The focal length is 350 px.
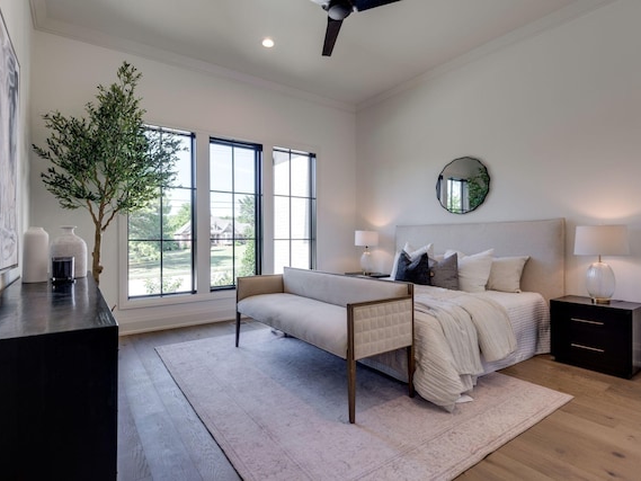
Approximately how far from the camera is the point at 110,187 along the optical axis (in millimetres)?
3142

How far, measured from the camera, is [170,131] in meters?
4.14

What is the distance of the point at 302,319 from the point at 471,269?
2.05m

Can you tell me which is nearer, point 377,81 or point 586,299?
point 586,299

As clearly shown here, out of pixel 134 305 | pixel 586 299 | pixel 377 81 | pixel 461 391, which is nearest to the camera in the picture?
pixel 461 391

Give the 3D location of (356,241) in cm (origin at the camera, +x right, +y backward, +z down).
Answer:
(54, -524, 2)

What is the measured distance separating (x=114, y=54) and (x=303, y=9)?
2189mm

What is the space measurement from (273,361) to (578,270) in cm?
303

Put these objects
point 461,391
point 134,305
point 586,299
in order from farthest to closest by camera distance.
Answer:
1. point 134,305
2. point 586,299
3. point 461,391

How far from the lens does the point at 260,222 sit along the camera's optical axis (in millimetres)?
4904

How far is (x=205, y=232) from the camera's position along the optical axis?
435 cm

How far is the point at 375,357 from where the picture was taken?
2.70 m

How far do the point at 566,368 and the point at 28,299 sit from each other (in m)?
3.76

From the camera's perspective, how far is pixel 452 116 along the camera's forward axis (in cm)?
449

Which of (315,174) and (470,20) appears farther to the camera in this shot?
(315,174)

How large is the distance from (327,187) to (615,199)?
352 centimetres

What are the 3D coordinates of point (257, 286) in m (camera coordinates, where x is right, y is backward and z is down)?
(-0.66, -3.60, 0.48)

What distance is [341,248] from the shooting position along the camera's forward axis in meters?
5.81

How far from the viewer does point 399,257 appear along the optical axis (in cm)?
404

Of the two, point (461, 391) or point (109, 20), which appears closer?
point (461, 391)

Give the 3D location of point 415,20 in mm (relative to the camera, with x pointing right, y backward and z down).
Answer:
(961, -3567, -2242)

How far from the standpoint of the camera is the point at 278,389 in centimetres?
252

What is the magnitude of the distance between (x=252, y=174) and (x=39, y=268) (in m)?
3.17
